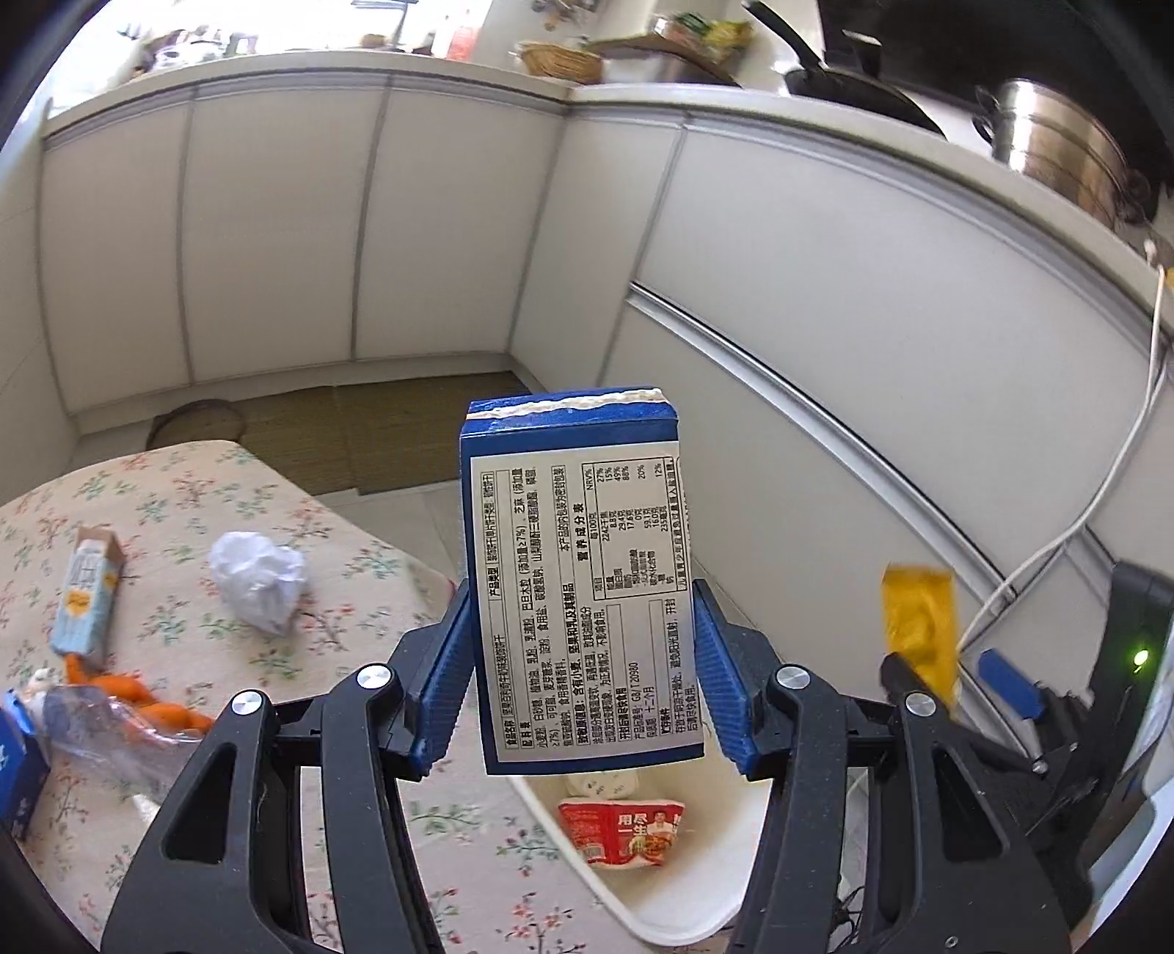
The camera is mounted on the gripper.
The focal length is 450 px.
Seen from the wrist camera, is moving the blue carton @ (577, 528) toward the yellow snack bag @ (919, 594) a move to the right or to the left? Right
Can you tell me if the blue carton @ (577, 528) is narrow enough for a gripper that opens to 2.9 cm? No
Is the blue carton @ (577, 528) positioned nearer to the camera than the yellow snack bag @ (919, 594), or farther away from it? Answer with closer or farther. Closer
